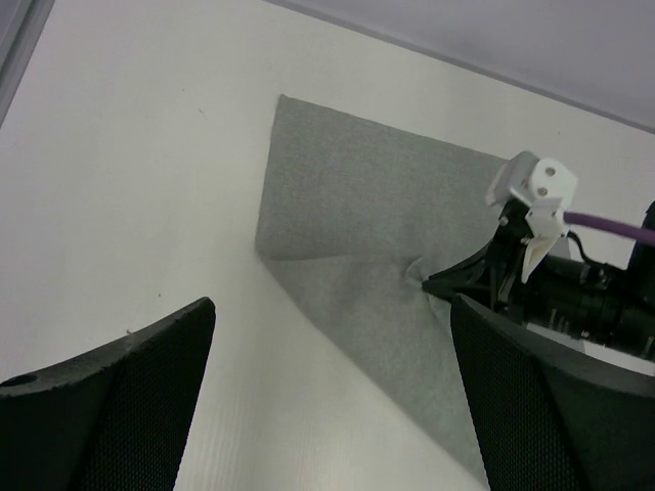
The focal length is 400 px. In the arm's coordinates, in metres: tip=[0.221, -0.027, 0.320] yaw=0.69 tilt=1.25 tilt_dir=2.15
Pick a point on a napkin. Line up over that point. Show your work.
Napkin: pixel (348, 205)
Where the gripper would land: (239, 361)
Offset right in the picture ≈ 0.127 m
Offset up in the picture ≈ 0.203 m
Picture right, in the arm's axes = (cos(yaw), sin(yaw)) = (cos(0.69), sin(0.69)) = (0.771, 0.637)
Picture up, in the arm's axes = (-sin(yaw), cos(yaw)) = (-0.637, 0.771)
Move = offset right × picture right + offset up × picture up = 0.127 × (0.771, 0.637) + 0.203 × (-0.637, 0.771) = (-0.031, 0.237) m
Goal = tip + move = (0.221, -0.027) + (-0.031, 0.237) = (0.190, 0.210) m
Distance to move = √((-0.031)² + 0.237²) = 0.239 m
Already lined up (within 0.02 m)? 0.239 ≥ 0.02, so no
